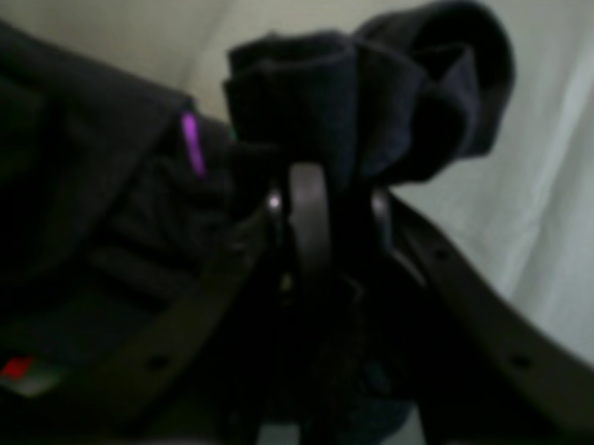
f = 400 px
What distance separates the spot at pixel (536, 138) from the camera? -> 24.5 cm
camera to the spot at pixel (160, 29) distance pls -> 25.7 cm
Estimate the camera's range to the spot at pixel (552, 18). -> 25.5 cm
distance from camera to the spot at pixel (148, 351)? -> 6.4 cm
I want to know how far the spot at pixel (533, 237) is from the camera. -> 23.7 cm
